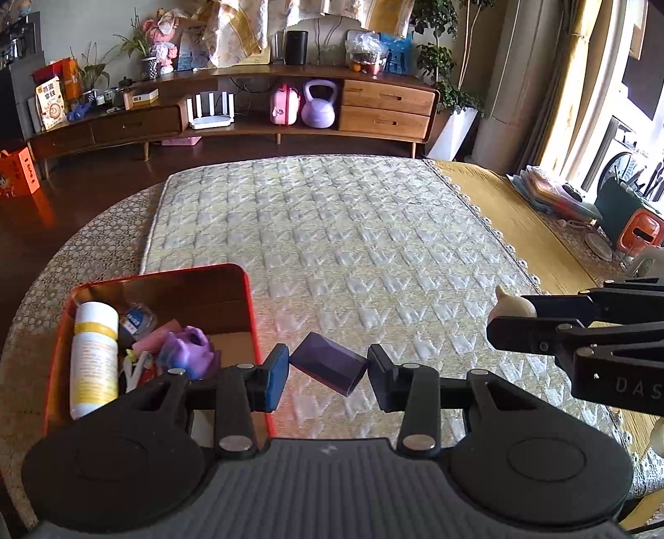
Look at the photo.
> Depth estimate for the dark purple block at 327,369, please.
135 millimeters
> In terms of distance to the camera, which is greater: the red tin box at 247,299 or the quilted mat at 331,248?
The quilted mat
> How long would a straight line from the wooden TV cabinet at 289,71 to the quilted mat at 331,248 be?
1407 millimeters
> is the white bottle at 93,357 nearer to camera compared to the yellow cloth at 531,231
Yep
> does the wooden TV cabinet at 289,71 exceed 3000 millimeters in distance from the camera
Nope
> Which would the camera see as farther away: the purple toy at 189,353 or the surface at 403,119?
The surface at 403,119
